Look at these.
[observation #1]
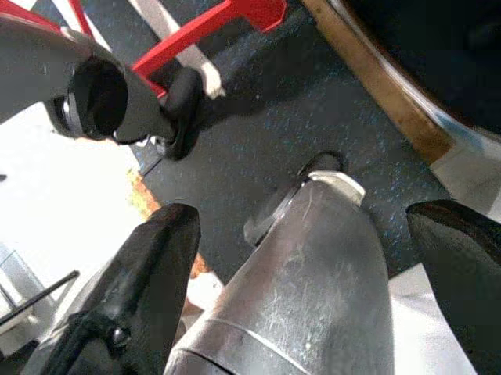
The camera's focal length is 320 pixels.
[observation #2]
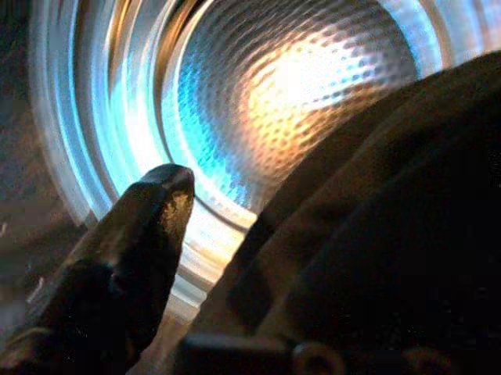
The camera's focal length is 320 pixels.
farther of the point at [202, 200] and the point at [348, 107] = point at [202, 200]
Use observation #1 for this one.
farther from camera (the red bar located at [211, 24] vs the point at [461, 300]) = red bar located at [211, 24]
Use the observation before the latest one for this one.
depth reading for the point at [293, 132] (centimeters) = 61
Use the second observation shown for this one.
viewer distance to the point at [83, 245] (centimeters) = 6
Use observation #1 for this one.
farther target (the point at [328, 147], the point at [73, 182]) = point at [73, 182]
